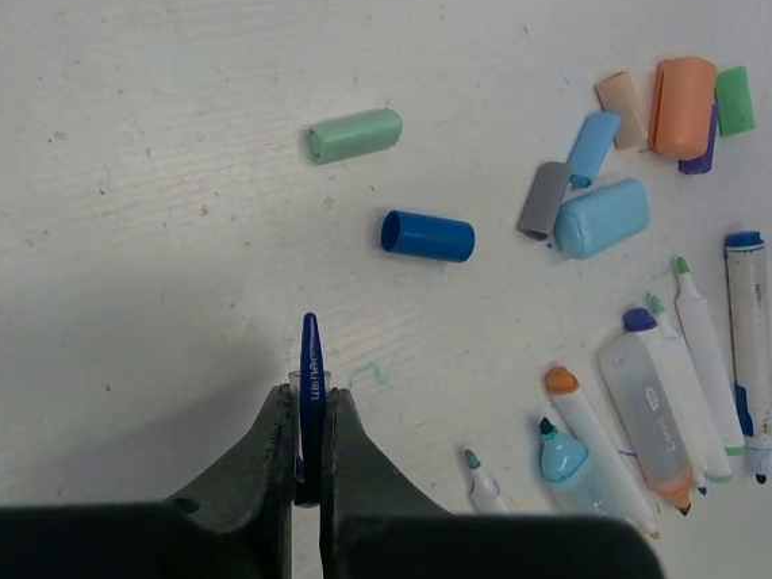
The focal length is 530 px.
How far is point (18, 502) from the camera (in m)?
0.15
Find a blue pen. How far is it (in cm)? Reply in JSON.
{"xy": [314, 388], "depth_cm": 12.7}
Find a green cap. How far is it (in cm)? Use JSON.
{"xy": [371, 131], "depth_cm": 17.3}
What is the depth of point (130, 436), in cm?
16.0
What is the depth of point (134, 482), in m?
0.16
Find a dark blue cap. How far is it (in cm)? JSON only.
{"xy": [638, 318], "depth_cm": 23.5}
